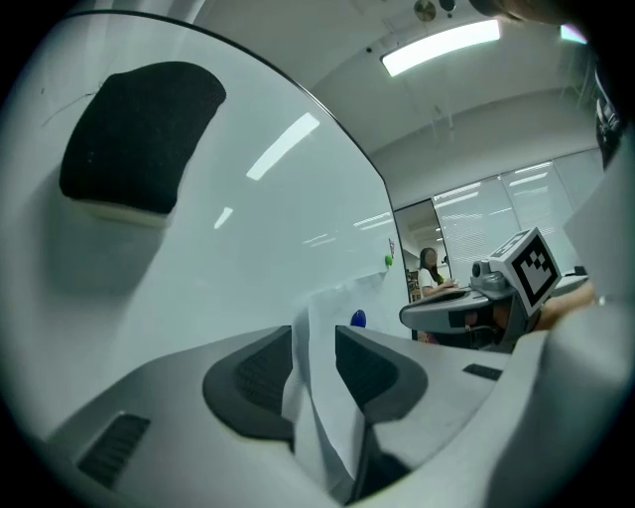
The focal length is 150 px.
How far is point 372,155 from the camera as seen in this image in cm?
250.0

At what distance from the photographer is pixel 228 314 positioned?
7.8 cm

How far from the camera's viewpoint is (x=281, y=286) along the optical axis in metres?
0.111

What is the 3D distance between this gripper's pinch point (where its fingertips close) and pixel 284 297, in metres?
0.040

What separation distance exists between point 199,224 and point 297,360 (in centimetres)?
12.0

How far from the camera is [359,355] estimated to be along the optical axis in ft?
0.218

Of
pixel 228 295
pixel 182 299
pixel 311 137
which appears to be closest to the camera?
pixel 182 299

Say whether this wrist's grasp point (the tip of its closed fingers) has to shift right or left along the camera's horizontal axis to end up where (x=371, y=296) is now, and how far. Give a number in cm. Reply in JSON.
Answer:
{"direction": "right", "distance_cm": 7.8}

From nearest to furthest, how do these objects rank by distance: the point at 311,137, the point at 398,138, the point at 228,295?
the point at 228,295
the point at 311,137
the point at 398,138

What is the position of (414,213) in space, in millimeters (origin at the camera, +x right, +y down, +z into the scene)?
(1623, -691, 2242)

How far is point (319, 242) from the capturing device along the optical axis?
0.516 feet

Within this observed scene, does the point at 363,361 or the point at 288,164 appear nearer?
the point at 363,361

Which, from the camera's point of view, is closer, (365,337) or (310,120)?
(365,337)

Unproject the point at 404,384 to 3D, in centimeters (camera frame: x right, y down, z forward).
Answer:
(2.8, 4.3, 3.6)

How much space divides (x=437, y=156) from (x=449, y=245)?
1.475 metres

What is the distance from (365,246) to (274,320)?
198 mm

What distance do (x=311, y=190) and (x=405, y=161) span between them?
9.711ft

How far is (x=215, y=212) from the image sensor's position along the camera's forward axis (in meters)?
0.083

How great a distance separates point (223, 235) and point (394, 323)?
36.2cm

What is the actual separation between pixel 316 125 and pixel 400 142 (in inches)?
121.20

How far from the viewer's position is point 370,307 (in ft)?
0.726

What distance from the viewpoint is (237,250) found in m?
0.091

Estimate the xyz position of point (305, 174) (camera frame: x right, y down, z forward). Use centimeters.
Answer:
(-1.5, -9.4, 16.2)

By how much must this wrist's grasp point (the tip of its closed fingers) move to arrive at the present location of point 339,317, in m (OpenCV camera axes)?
(0.016, 0.017, 0.047)

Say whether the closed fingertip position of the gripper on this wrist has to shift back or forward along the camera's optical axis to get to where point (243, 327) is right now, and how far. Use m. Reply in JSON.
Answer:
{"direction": "back", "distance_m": 0.027}

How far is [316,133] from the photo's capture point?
209 mm

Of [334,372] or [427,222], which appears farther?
[427,222]
